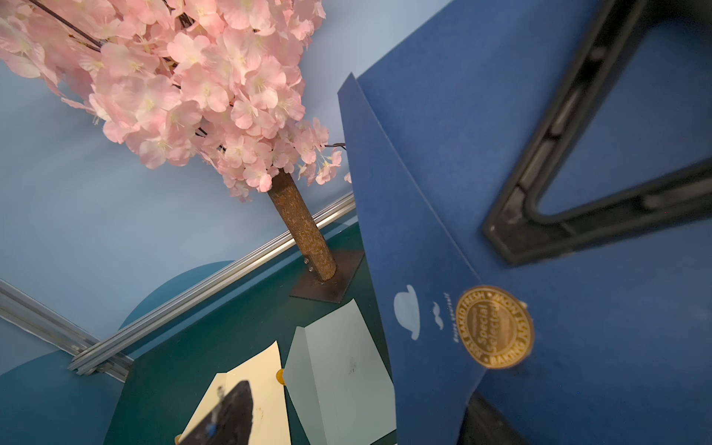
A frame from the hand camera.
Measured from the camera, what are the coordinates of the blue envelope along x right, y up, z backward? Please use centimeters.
3.3, 4.5, -8.9

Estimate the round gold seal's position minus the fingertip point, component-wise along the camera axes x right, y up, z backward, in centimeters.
4.3, 2.7, 2.1

